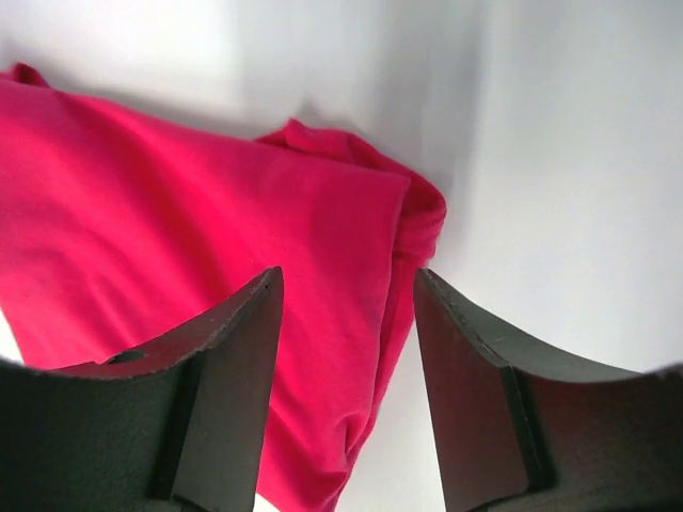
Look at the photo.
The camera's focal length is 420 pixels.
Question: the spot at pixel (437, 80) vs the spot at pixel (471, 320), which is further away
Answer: The spot at pixel (437, 80).

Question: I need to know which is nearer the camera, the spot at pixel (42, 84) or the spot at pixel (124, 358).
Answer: The spot at pixel (124, 358).

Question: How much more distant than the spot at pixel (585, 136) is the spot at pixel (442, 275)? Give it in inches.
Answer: 1.3 in.

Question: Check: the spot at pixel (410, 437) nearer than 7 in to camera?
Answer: No.

